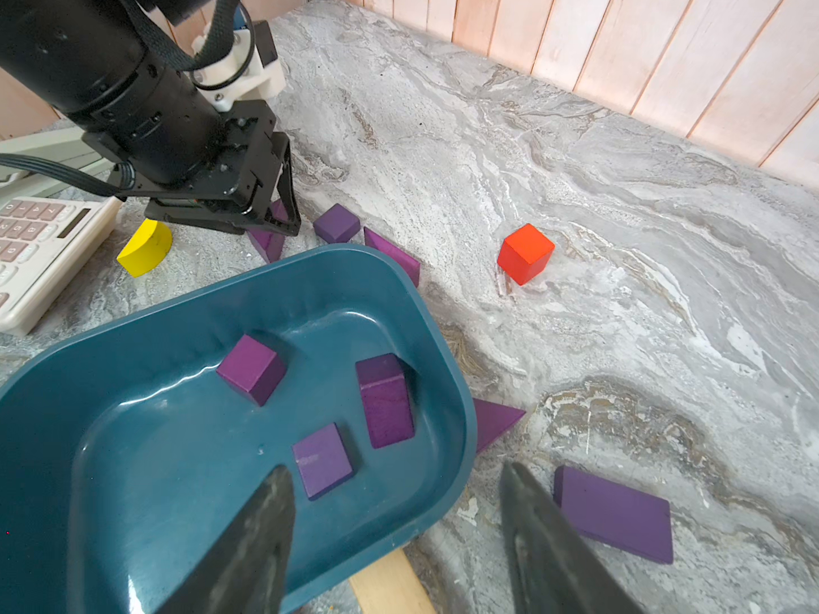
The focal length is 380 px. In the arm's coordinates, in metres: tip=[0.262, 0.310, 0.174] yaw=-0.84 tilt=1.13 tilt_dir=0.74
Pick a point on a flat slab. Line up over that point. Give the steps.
Flat slab: at (612, 515)
Spot straight below the gripper: (405, 532)
Error right in the picture ≈ 0.119 m
Error up in the picture ≈ 0.013 m
Picture right, in the arm's axes = (cos(yaw), sin(yaw)) = (cos(-0.84), sin(-0.84)) = (0.667, -0.745)
Picture up, in the arm's axes = (-sin(yaw), cos(yaw)) = (0.745, 0.667)
Move = error right × picture right + error up × picture up = 0.119 × (0.667, -0.745) + 0.013 × (0.745, 0.667) = (0.089, -0.080) m
New position = tip + move = (0.262, 0.310) + (0.089, -0.080) = (0.351, 0.230) m
Length of the move = √(0.089² + (-0.080)²) = 0.120 m
Lined up to begin with (within 0.02 m)? 0.120 ≥ 0.02, so no
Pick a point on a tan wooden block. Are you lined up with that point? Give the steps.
Tan wooden block: at (392, 580)
Spot straight below the gripper: (405, 532)
Error right in the picture ≈ -0.007 m
Error up in the picture ≈ -0.017 m
Picture right, in the arm's axes = (cos(yaw), sin(yaw)) = (cos(-0.84), sin(-0.84)) = (0.667, -0.745)
Picture up, in the arm's axes = (-sin(yaw), cos(yaw)) = (0.745, 0.667)
Move = error right × picture right + error up × picture up = -0.007 × (0.667, -0.745) + (-0.017) × (0.745, 0.667) = (-0.017, -0.006) m
New position = tip + move = (0.262, 0.310) + (-0.017, -0.006) = (0.245, 0.304) m
Length of the move = √((-0.017)² + (-0.006)²) = 0.018 m
Lined up (within 0.02 m)? 0.018 < 0.02, so yes
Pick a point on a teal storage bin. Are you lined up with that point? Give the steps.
Teal storage bin: at (145, 463)
Spot straight below the gripper: (405, 532)
Error right in the picture ≈ -0.170 m
Error up in the picture ≈ 0.040 m
Picture right, in the arm's axes = (cos(yaw), sin(yaw)) = (cos(-0.84), sin(-0.84)) = (0.667, -0.745)
Picture up, in the arm's axes = (-sin(yaw), cos(yaw)) = (0.745, 0.667)
Move = error right × picture right + error up × picture up = -0.170 × (0.667, -0.745) + 0.040 × (0.745, 0.667) = (-0.084, 0.153) m
New position = tip + move = (0.262, 0.310) + (-0.084, 0.153) = (0.178, 0.463) m
Length of the move = √((-0.084)² + 0.153²) = 0.175 m
Lined up (within 0.02 m)? 0.175 ≥ 0.02, so no
